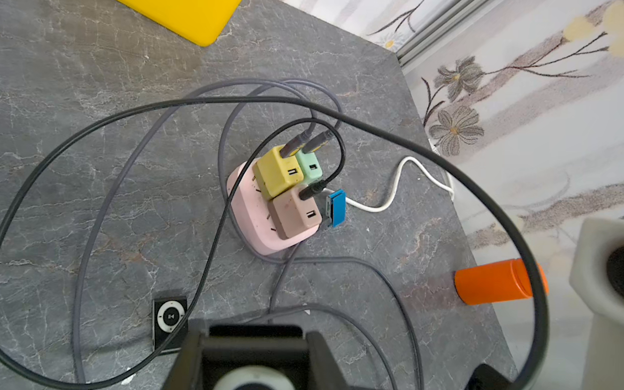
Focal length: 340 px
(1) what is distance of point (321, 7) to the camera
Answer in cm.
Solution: about 66.4 cm
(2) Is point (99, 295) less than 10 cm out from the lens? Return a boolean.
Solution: false
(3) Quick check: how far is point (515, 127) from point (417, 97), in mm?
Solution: about 222 mm
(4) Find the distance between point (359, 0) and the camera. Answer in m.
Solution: about 0.680 m
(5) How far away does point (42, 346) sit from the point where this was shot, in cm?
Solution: about 21.7 cm
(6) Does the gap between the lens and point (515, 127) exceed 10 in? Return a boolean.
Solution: true
